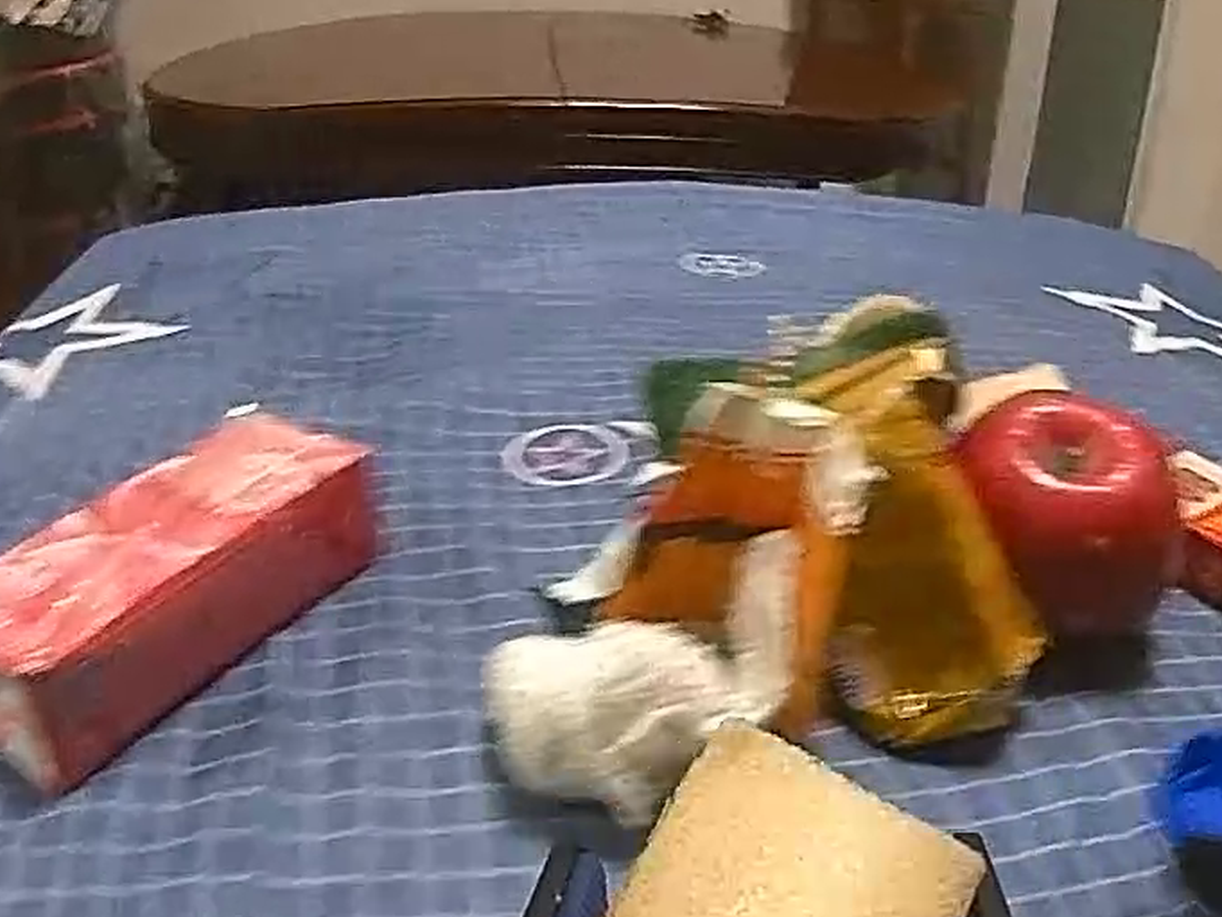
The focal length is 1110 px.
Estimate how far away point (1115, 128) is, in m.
2.340
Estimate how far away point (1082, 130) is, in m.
2.336
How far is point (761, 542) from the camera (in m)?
0.255
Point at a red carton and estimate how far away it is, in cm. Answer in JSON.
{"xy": [158, 587], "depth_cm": 25.2}
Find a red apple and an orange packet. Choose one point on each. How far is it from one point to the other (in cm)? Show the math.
Red apple: at (1066, 494), depth ≈ 29.8 cm
Orange packet: at (722, 542), depth ≈ 26.0 cm
Gap in the image plane ≈ 9.5 cm
Depth gap = 29.8 - 26.0 = 3.8 cm
Total distance = sqrt(gap in the image plane^2 + depth gap^2) = sqrt(9.5^2 + 3.8^2) = 10.2 cm
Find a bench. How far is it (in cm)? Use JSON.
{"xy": [338, 907], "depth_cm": 22.1}
